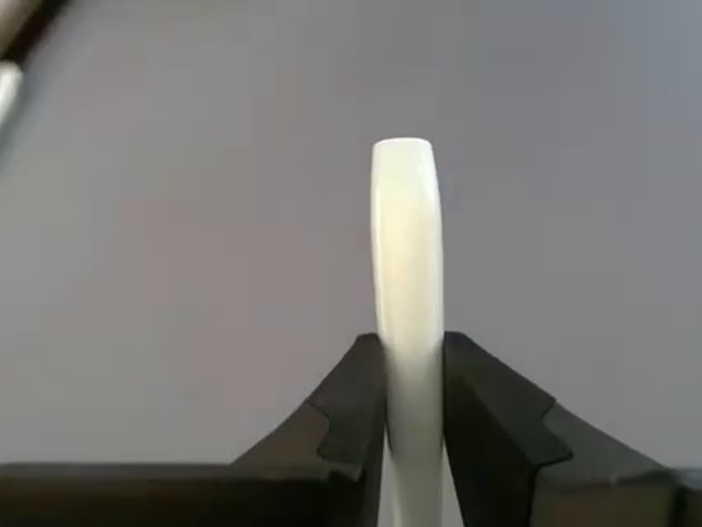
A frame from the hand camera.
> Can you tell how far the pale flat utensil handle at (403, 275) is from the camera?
Approximately 9.9 centimeters.
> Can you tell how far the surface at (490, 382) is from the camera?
Approximately 8.2 centimeters.
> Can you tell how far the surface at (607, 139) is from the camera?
Approximately 23.0 centimeters.
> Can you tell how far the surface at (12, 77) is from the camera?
Approximately 32.9 centimeters.
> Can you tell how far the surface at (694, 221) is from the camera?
Approximately 20.7 centimeters.
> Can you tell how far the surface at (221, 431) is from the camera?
Approximately 21.7 centimeters.
